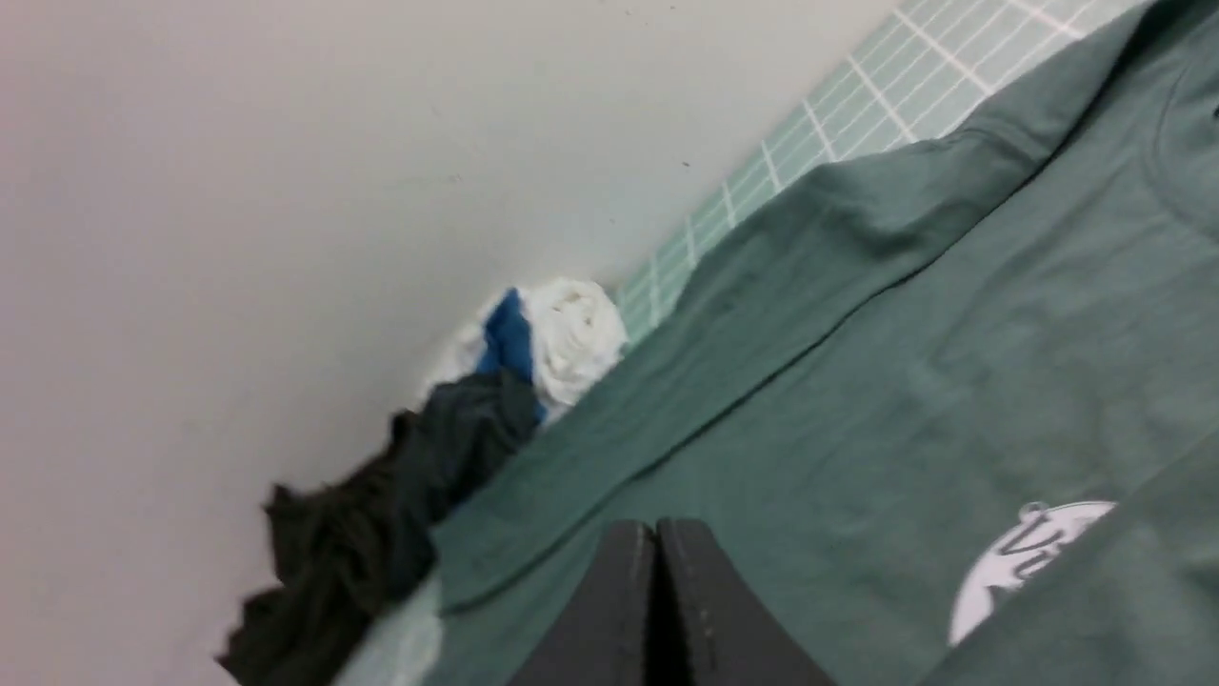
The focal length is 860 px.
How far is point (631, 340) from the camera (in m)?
0.73
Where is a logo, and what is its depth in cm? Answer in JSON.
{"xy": [1026, 549], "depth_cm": 29.2}
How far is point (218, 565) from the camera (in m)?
1.07
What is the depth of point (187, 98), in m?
0.72
